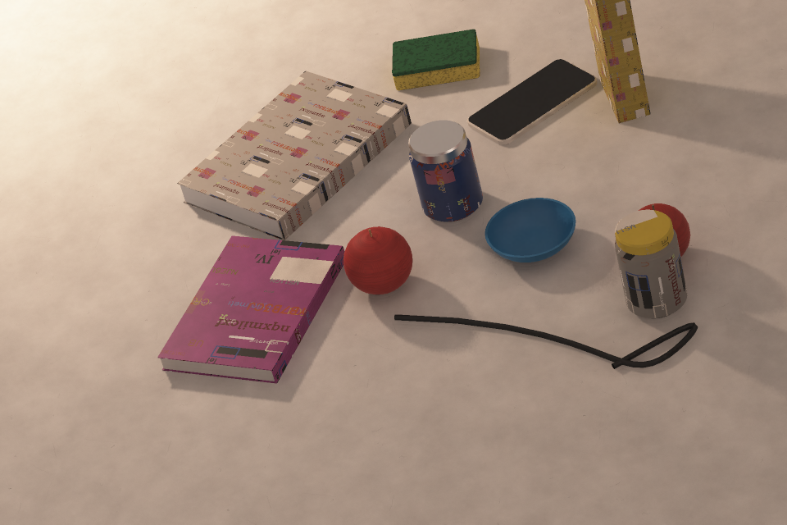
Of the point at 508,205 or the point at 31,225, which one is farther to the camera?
the point at 31,225

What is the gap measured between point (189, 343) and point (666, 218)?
564 millimetres

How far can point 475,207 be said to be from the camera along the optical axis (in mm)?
3128

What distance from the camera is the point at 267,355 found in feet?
9.790

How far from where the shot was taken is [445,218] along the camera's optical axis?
10.244 feet

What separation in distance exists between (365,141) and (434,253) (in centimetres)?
21.4

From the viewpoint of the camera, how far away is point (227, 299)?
10.089 ft

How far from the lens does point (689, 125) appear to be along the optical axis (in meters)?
3.178

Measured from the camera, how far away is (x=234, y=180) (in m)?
3.229

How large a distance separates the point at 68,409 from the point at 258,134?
0.472 meters

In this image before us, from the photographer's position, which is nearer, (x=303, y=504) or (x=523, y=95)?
(x=303, y=504)

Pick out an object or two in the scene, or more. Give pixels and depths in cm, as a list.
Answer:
- phone (531, 102): 326.5 cm

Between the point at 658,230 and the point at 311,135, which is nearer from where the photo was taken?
the point at 658,230

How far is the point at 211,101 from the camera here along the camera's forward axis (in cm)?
342.2

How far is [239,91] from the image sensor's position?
11.240ft

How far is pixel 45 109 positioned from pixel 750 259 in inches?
40.04

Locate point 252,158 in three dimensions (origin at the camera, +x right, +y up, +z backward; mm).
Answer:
(-172, 127, -3256)

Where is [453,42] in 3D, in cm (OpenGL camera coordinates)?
(7.6, 27.8, -336.1)
